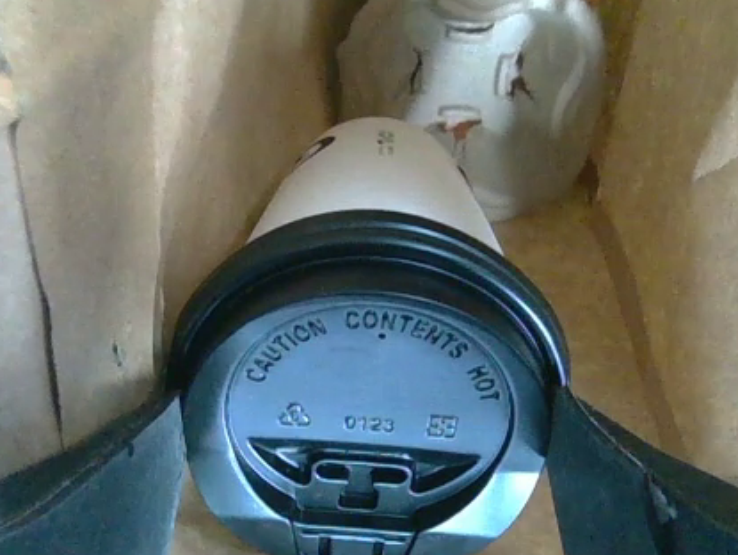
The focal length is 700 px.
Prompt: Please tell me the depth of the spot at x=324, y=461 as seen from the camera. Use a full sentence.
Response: The z-distance from the camera to the spot at x=324, y=461 is 14.0 centimeters.

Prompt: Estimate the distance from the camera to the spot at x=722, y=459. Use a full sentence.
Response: Relative to the camera, the spot at x=722, y=459 sits at a depth of 17.6 centimeters.

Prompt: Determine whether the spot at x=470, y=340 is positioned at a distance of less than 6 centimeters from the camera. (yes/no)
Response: no

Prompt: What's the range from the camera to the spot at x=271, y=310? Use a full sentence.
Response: The distance from the camera to the spot at x=271, y=310 is 12.5 centimeters.

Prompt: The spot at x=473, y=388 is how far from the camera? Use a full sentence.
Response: The range from the camera to the spot at x=473, y=388 is 13.3 centimeters.

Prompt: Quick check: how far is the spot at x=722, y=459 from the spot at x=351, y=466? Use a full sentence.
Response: Measured point to point, the spot at x=722, y=459 and the spot at x=351, y=466 are 10.1 centimeters apart.

